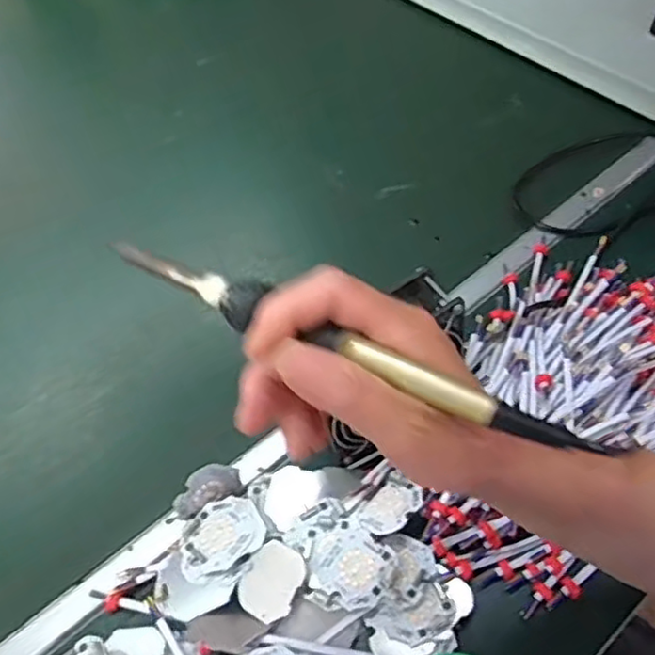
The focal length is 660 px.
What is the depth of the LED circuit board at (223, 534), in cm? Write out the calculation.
Edges: (183, 574), (255, 504)
True size parallel to the image plane ~ 7.0 cm
Apparent size = sqrt((255 - 183)**2 + (574 - 504)**2) = 100 px
Distance = focal length * true size / apparent size = 660 * 7.0 / 100 = 46.2 cm
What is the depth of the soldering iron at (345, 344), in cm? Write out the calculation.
Edges: (119, 256), (623, 452)
True size parallel to the image plane ~ 21.7 cm
Apparent size = sqrt((623 - 119)**2 + (452 - 256)**2) = 541 px
Distance = focal length * true size / apparent size = 660 * 21.7 / 541 = 26.5 cm
